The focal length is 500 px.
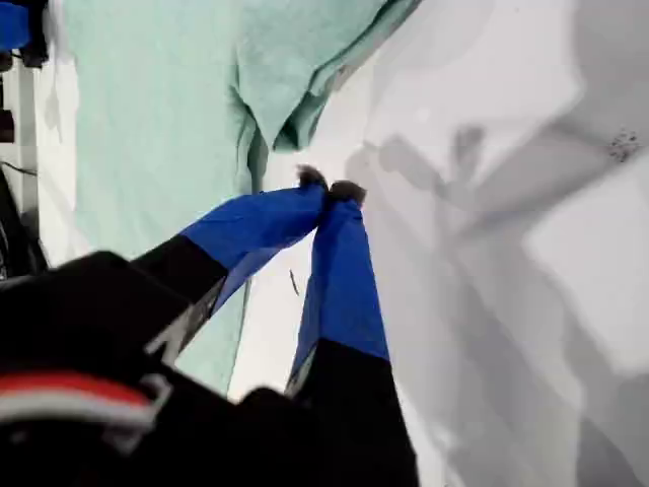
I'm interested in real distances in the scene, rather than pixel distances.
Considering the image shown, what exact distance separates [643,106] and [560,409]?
0.092m

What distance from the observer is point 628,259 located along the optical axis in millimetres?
132

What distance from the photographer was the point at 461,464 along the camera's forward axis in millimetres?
188

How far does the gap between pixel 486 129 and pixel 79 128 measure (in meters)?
0.313

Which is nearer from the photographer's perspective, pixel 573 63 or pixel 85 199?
pixel 573 63

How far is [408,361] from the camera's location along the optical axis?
0.196 metres

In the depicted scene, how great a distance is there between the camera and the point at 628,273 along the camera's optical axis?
133mm

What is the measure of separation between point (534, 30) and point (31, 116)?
17.20 inches

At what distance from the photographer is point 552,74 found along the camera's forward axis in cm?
13.4

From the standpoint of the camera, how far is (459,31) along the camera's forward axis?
14.9 centimetres

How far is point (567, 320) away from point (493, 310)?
2.3 cm

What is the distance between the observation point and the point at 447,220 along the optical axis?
6.61 inches

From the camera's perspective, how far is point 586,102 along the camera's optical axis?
13.0 centimetres

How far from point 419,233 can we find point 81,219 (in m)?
0.326

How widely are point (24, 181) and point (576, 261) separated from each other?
501 millimetres

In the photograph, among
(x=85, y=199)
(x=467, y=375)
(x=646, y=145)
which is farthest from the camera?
(x=85, y=199)

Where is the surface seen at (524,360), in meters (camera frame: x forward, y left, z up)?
(0.161, -0.065, -0.038)

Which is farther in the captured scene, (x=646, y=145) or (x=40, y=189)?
(x=40, y=189)

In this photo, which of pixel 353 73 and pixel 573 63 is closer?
pixel 573 63

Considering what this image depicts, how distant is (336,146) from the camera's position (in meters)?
0.195

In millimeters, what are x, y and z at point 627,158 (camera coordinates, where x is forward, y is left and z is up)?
(126, -77, 21)

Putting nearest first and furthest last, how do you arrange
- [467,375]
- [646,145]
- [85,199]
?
[646,145] → [467,375] → [85,199]

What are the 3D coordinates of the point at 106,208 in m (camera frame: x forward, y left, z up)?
(0.362, 0.155, 0.026)
